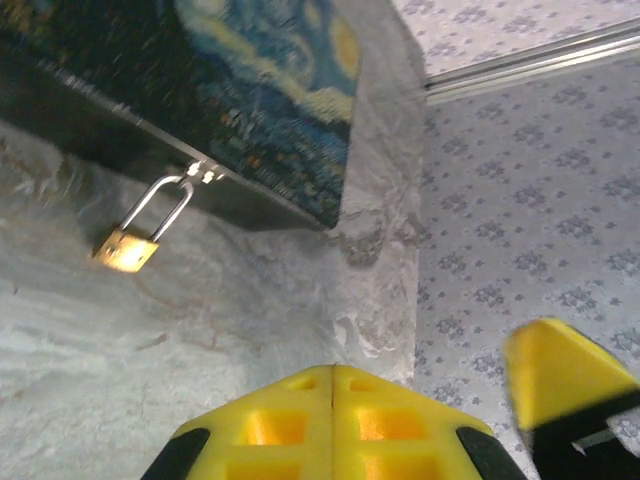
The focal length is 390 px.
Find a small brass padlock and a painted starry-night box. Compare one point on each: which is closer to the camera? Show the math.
Small brass padlock: pixel (127, 249), depth ≈ 23.5 cm
Painted starry-night box: pixel (143, 87), depth ≈ 17.8 cm
Comparison: 17.8 < 23.5
Closer to the camera: painted starry-night box
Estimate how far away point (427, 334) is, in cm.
71.7
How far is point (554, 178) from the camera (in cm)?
65.6
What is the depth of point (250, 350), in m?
0.342
